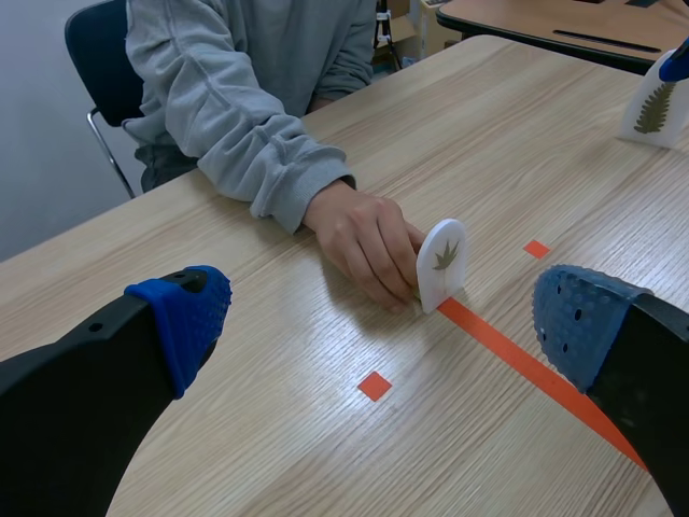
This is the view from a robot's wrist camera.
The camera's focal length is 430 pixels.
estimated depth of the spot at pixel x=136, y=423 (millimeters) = 84
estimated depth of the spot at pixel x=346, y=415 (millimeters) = 310
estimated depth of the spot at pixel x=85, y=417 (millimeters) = 71
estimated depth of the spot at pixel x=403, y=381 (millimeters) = 324
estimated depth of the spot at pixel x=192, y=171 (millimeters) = 519
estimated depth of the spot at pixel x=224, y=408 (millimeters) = 319
